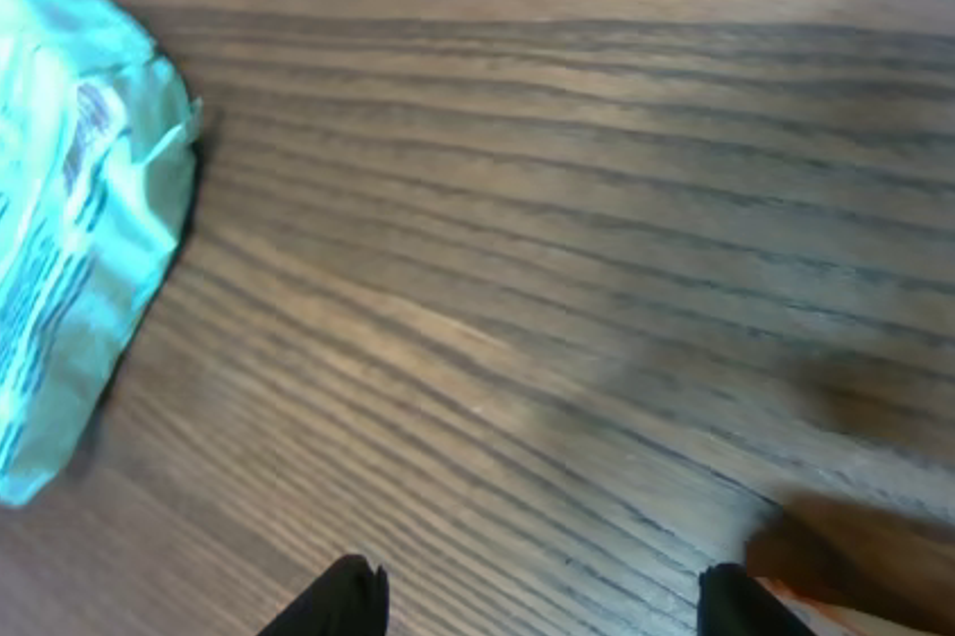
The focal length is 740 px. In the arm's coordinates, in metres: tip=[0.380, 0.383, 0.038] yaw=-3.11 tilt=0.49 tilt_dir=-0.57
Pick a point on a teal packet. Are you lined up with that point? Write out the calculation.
Teal packet: at (26, 238)
Going straight down, the gripper lands at: (655, 487)
Gap right in the image ≈ -0.146 m
Gap up in the image ≈ 0.044 m
Image right, in the arm's axes = (cos(yaw), sin(yaw)) = (cos(-3.11), sin(-3.11)) = (-1.000, -0.032)
Image up, in the arm's axes = (-sin(yaw), cos(yaw)) = (0.032, -1.000)
Move = gap right * image right + gap up * image up = -0.146 * (-1.000, -0.032) + 0.044 * (0.032, -1.000) = (0.147, -0.039) m
Goal = tip + move = (0.380, 0.383) + (0.147, -0.039) = (0.527, 0.344) m
Length of the move = sqrt(0.147^2 + (-0.039)^2) = 0.152 m
Lined up (within 0.02 m)? 0.152 >= 0.02, so no
